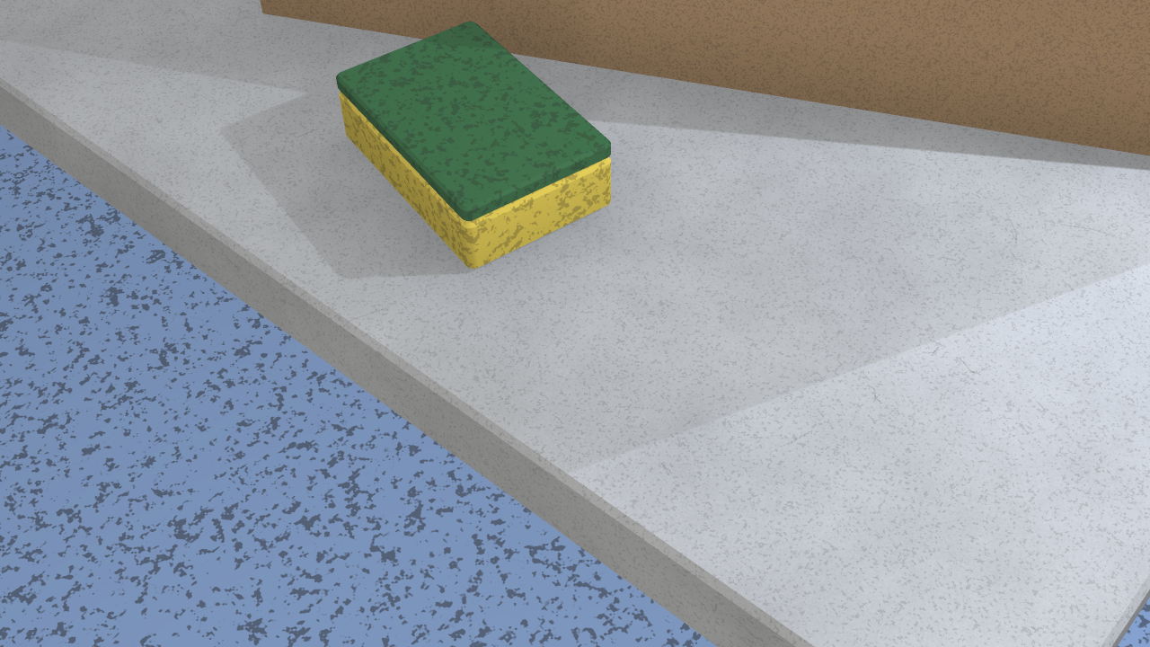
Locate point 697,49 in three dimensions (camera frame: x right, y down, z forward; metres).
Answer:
(0.044, -0.099, 0.477)

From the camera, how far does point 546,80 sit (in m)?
0.49

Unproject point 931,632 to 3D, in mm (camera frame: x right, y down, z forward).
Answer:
(89, 77, 332)

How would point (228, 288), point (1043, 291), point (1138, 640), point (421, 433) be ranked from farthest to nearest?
point (421, 433), point (1138, 640), point (228, 288), point (1043, 291)

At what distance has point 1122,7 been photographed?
1.378ft

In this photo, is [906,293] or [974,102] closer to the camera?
[906,293]

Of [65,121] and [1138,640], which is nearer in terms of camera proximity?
[65,121]

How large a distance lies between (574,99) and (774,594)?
214 mm

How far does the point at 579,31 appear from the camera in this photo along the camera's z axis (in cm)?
48.6

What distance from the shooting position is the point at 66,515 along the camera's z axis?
1248mm

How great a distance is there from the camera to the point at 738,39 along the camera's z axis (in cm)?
46.9

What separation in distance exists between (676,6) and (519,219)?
0.11 metres

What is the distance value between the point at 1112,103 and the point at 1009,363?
0.11 metres

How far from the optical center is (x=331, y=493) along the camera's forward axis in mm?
1260

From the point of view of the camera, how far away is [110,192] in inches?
18.96

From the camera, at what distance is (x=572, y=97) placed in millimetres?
483

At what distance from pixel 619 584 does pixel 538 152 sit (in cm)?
82.2

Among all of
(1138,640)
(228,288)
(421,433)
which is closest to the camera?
(228,288)

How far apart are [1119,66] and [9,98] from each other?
39.6cm

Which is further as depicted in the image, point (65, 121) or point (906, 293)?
point (65, 121)

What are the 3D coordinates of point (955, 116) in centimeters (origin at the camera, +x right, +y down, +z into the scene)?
(13.4, -7.3, 46.6)

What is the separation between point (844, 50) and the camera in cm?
46.0

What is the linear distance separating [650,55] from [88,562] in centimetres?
92.4
